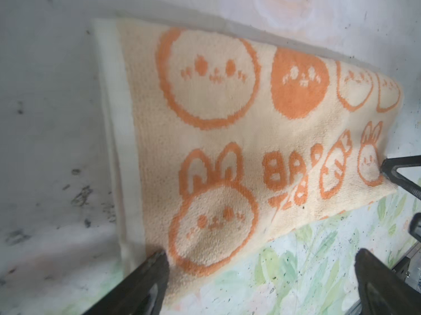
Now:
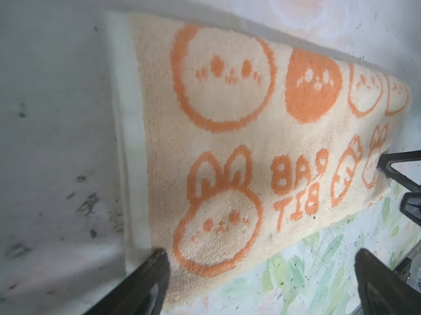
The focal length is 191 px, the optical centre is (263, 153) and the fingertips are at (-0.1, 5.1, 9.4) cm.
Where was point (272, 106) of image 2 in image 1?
[259, 103]
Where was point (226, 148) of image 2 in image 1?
[216, 145]
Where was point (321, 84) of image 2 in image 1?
[308, 80]
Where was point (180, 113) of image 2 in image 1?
[168, 110]
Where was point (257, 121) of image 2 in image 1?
[245, 118]
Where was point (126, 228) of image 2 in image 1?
[120, 225]
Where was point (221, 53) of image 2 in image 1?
[205, 53]
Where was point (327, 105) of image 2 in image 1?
[315, 101]
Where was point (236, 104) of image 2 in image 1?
[222, 101]
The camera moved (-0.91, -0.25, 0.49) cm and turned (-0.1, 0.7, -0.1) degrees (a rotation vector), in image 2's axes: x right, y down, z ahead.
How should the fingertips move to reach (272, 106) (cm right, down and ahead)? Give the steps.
In image 1: (259, 103)
Lens distortion: small
With the camera's turn undone = (259, 103) rotated by (0.1, -0.7, 0.1) degrees = (257, 103)
Shift in x = 257 - 272 = -15 px
Pixels from centre = 257 - 263 = -6 px
Depth = (focal length · move right - pixels from centre · move ahead) / shift = (191 · (-0.91) - (-6) · 0.49) / (-15) = (-173.81 - (-2.94)) / (-15) = -170.87 / (-15) = 11.4 cm
Right of the camera ≈ 0.6 cm
Down from the camera ≈ -2.6 cm
Offset = (right, down, depth) - fingertips = (0.6, -2.6, 11.4) - (-0.1, 5.1, 9.4) = (0.7, -7.7, 2.0) cm
Is that point where the fingertips would close? no
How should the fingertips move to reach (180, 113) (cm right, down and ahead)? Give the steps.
In image 1: (168, 110)
Lens distortion: small
With the camera's turn undone = (168, 110) rotated by (0.1, -0.7, 0.1) degrees = (165, 109)
Shift in x = 165 - 180 = -15 px
Pixels from centre = 165 - 263 = -98 px
Depth = (focal length · move right - pixels from centre · move ahead) / shift = (191 · (-0.91) - (-98) · 0.49) / (-15) = (-173.81 - (-48.02)) / (-15) = -125.79 / (-15) = 8.4 cm
Right of the camera ≈ -3.6 cm
Down from the camera ≈ -1.6 cm
Offset = (right, down, depth) - fingertips = (-3.6, -1.6, 8.4) - (-0.1, 5.1, 9.4) = (-3.5, -6.7, -1.0) cm
Is that point where the fingertips would close? no
